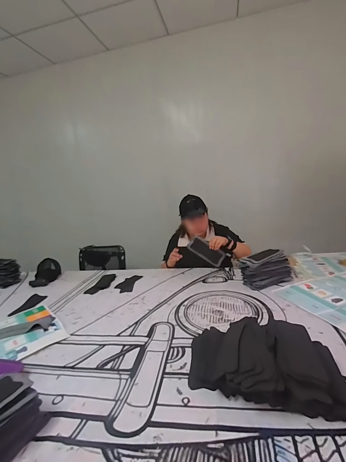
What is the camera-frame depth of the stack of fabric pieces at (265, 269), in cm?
118.7
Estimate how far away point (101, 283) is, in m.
1.40
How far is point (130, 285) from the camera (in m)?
1.37
